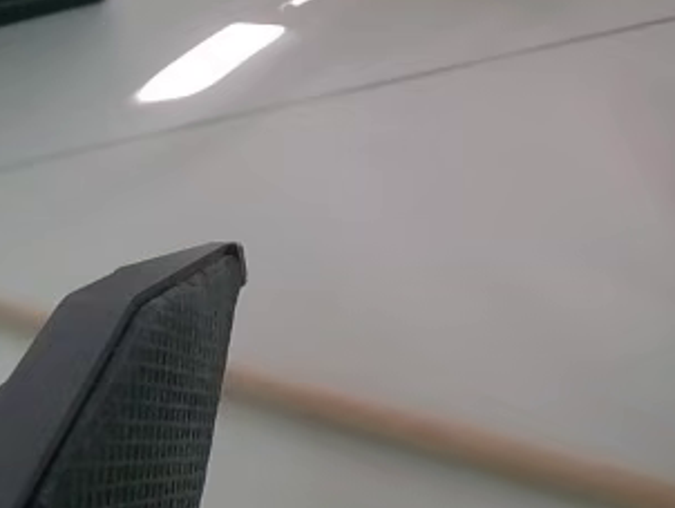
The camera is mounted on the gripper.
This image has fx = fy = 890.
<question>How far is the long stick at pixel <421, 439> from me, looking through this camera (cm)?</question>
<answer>approx. 20.8 centimetres</answer>
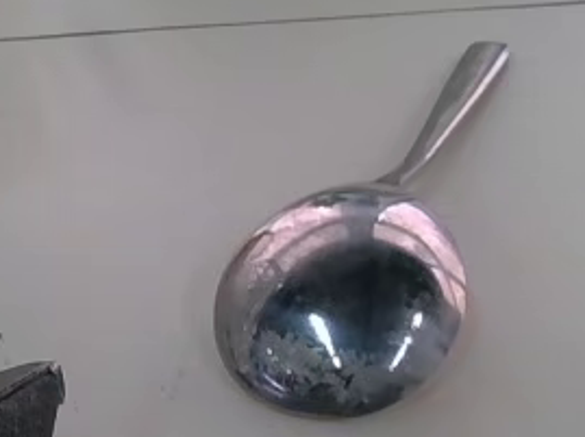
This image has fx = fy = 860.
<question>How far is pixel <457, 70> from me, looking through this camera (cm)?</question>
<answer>approx. 24.0 centimetres</answer>
